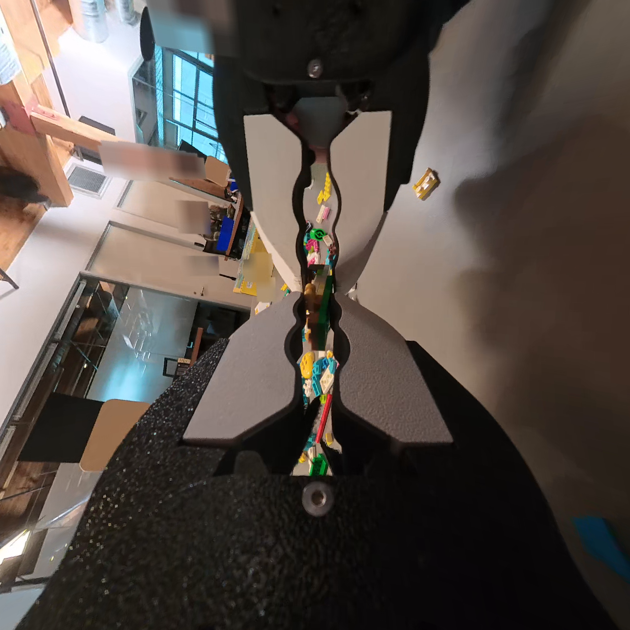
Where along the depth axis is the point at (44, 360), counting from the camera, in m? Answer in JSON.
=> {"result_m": 3.091}
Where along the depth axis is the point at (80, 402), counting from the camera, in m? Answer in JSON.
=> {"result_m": 1.322}
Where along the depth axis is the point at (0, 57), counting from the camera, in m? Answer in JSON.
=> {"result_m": 1.963}
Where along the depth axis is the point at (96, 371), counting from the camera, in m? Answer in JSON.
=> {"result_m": 3.269}
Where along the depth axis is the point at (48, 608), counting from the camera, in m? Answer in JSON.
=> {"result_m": 0.040}
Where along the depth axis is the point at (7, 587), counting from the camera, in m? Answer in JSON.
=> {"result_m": 1.017}
